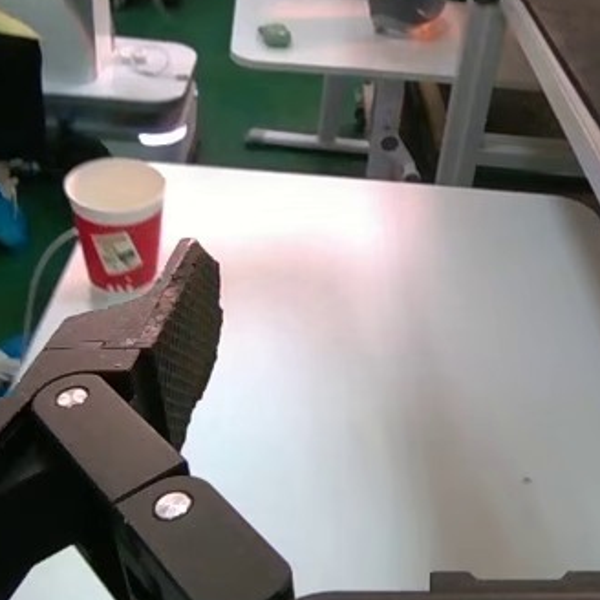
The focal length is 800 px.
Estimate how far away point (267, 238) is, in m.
0.865
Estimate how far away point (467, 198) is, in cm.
98.0
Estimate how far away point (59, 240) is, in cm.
202.8
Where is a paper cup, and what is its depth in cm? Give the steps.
Location: (116, 187)
Endpoints: (75, 225), (160, 225)
Apparent span = 160 - 75 = 85 px
Actual span ≈ 7.4 cm
Distance = focal length · actual span / apparent span = 800 · 7.4 / 85 = 69.6 cm
